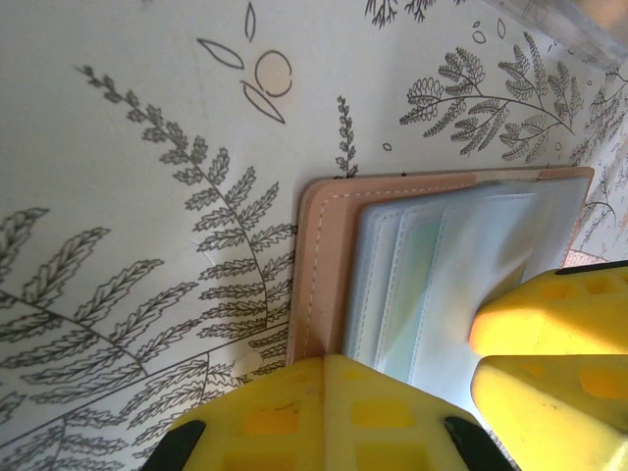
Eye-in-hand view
Which is further off, point column 603, row 276 or point column 104, row 419?
Point column 603, row 276.
Is the gap between the camera and point column 327, row 416 smaller than 10 cm?
yep
depth check: point column 613, row 107 beyond point column 109, row 426?
yep
I'd like the distance from the camera to point column 561, row 248.
About 17.1 cm.
If I'm looking through this camera, how far away is point column 414, row 93?
Close to 8.8 cm.
How far do you reckon point column 104, row 419 is from point column 109, row 426?
That's roughly 0.2 cm.
